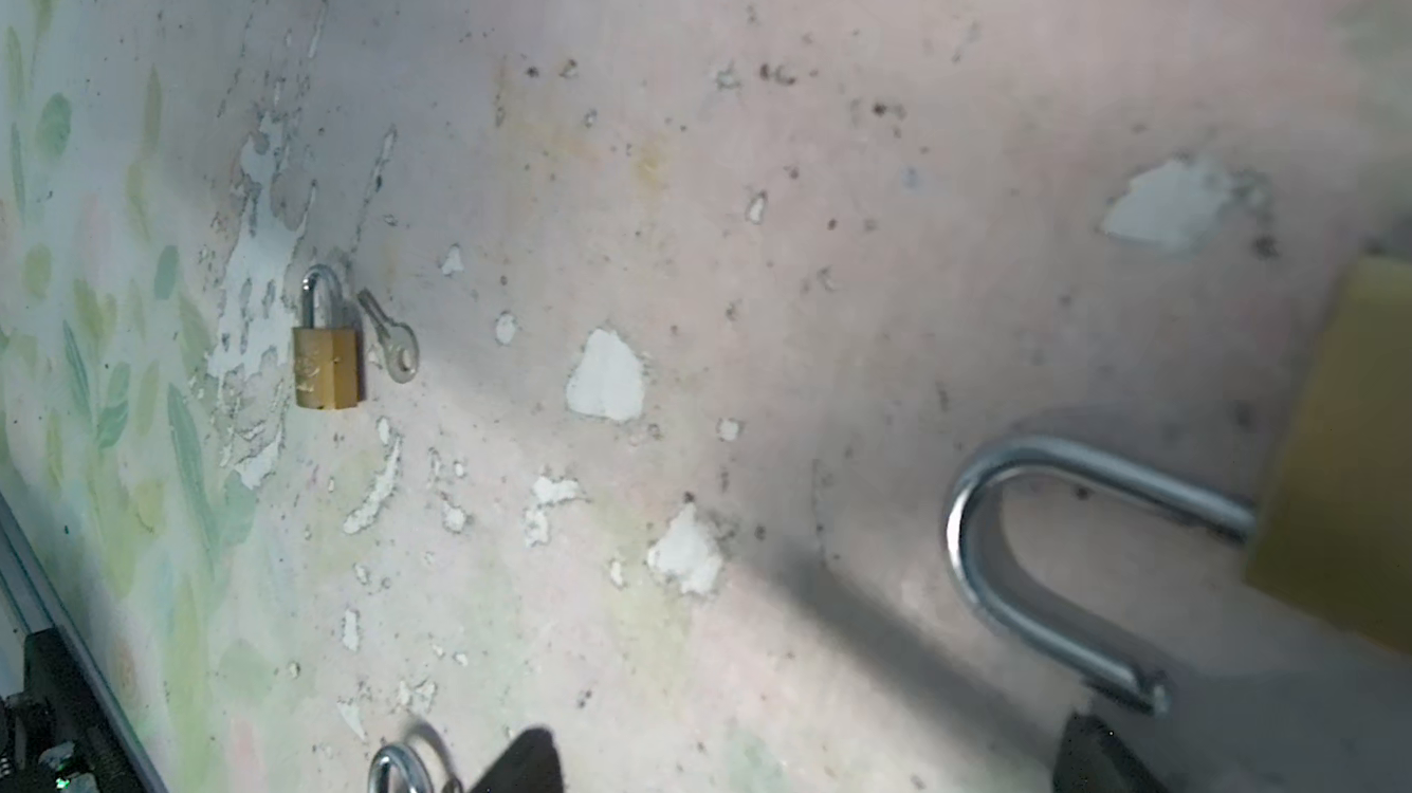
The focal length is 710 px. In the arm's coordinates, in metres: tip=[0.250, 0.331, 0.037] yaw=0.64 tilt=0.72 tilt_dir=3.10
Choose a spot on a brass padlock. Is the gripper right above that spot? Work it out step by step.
Brass padlock: at (328, 338)
Going straight down, the gripper lands at: (872, 690)
Error right in the image ≈ -0.149 m
Error up in the image ≈ 0.051 m
Image right, in the arm's axes = (cos(yaw), sin(yaw)) = (cos(0.64), sin(0.64)) = (0.802, 0.597)
Image up, in the arm's axes = (-sin(yaw), cos(yaw)) = (-0.597, 0.802)
Move = error right × image right + error up × image up = -0.149 × (0.802, 0.597) + 0.051 × (-0.597, 0.802) = (-0.150, -0.048) m
Goal = tip + move = (0.250, 0.331) + (-0.150, -0.048) = (0.100, 0.283) m
Distance to move = √((-0.150)² + (-0.048)²) = 0.157 m
Lined up (within 0.02 m)? 0.157 ≥ 0.02, so no
